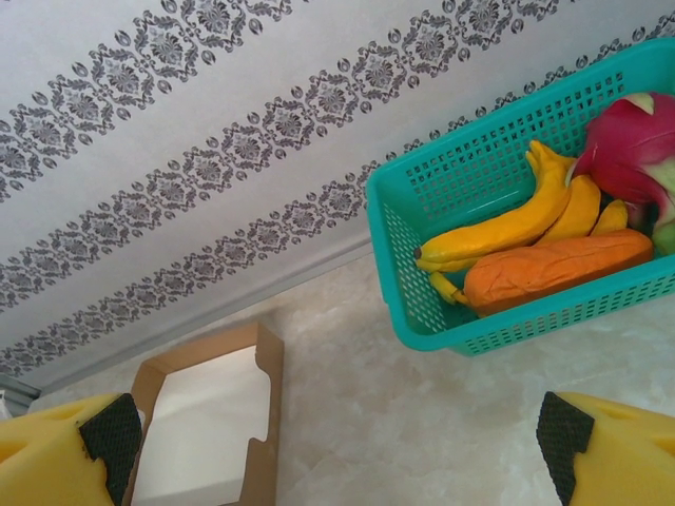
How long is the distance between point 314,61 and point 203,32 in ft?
0.379

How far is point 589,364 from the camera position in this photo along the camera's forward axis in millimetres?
369

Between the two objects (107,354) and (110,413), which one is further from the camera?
(107,354)

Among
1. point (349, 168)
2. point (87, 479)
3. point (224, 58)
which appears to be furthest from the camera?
point (349, 168)

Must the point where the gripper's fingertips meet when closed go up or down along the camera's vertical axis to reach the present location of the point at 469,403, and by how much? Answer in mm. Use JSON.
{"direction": "down", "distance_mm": 105}

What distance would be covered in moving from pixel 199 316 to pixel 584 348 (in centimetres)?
56.2

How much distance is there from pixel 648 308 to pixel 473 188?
229 mm

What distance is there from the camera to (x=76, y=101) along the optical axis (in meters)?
0.446

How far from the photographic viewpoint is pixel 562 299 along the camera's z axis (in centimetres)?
31.2

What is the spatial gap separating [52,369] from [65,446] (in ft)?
2.911

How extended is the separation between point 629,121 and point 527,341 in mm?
225

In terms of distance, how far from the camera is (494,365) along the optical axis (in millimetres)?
410

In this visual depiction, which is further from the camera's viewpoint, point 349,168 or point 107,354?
point 107,354

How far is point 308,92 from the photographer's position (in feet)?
1.519

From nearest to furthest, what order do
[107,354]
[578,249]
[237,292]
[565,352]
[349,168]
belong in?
[578,249]
[565,352]
[349,168]
[237,292]
[107,354]

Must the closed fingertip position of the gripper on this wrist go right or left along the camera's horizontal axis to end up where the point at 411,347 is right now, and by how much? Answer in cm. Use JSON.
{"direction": "right", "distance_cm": 6.1}

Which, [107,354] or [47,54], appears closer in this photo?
[47,54]

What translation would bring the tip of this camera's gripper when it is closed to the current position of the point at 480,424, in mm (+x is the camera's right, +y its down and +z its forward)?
(132, 120, 290)

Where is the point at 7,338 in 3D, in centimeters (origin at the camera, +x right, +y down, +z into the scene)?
(-57.0, 14.1, 70.9)

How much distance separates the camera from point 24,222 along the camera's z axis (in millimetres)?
548

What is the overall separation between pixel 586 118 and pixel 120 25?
0.501 m

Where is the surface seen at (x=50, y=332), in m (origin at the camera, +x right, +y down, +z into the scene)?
(-0.497, 0.130, 0.709)

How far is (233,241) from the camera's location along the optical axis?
23.91 inches

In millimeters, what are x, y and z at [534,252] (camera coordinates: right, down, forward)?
(172, -4, 361)

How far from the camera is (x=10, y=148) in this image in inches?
18.72

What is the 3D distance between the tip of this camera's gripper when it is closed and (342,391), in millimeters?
399

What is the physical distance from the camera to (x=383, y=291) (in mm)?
396
